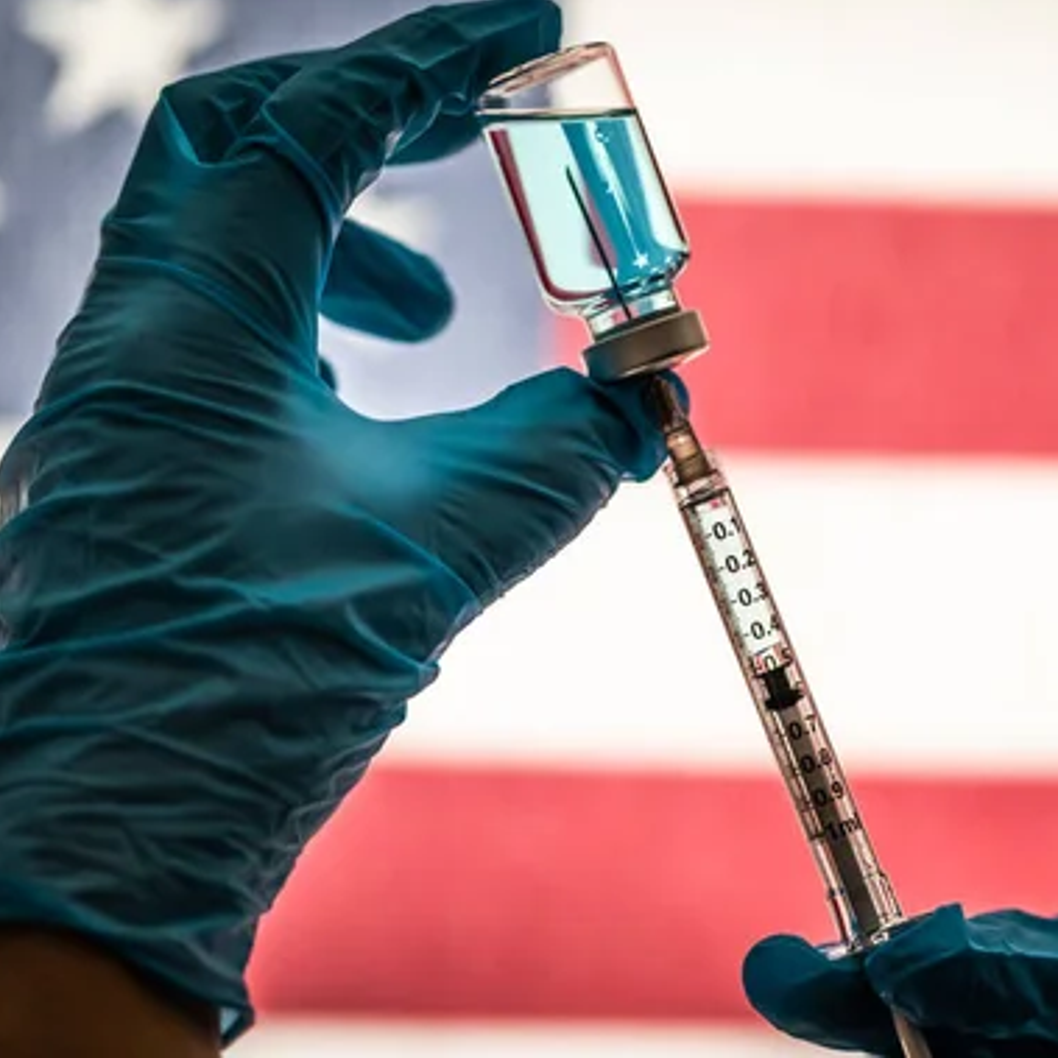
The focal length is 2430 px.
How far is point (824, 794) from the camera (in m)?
0.380
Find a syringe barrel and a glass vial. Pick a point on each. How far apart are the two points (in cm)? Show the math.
Syringe barrel: at (783, 696), depth ≈ 38.3 cm
Glass vial: at (593, 207), depth ≈ 37.3 cm
Difference across the image ≈ 8.1 cm
Depth difference = 38.3 − 37.3 = 1.0 cm
Total distance = √(difference across the image² + depth difference²) = √(8.1² + 1.0²) = 8.2 cm
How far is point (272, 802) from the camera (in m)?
0.359
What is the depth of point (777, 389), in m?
0.460
